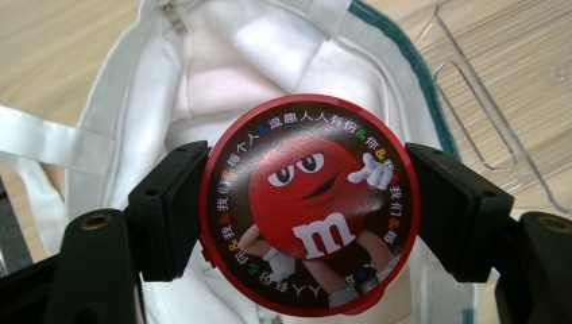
Q1. If I'm looking through this camera, how far away is the tote bag near (x=223, y=81) in inches? Just the number.
A1. 9.5

Q2. Relative to the camera, is the pale wooden table near (x=53, y=46) nearer than the candy tin near (x=309, y=204)?
A2. no

Q3. Which object, the surface at (x=541, y=278) or the surface at (x=261, y=34), has more distance to the camera?
A3. surface at (x=261, y=34)

Q4. Could you estimate how far the surface at (x=321, y=243) is from the camera in inches? Just the number.
A4. 2.8

Q5. Find which of the surface at (x=381, y=96) and the surface at (x=336, y=311) lies farther from the camera.
A5. surface at (x=381, y=96)

Q6. Does the camera see the surface at (x=174, y=272) at a greater distance than the surface at (x=468, y=23)?
A6. no

Q7. Length of the straight line joining the candy tin near (x=309, y=204) and the pale wooden table near (x=53, y=46) in inches? Just the number.
A7. 13.3

Q8. How far do you reckon the tote bag near (x=223, y=81) is from the surface at (x=381, y=96) in inches? Just the number.
A8. 4.9

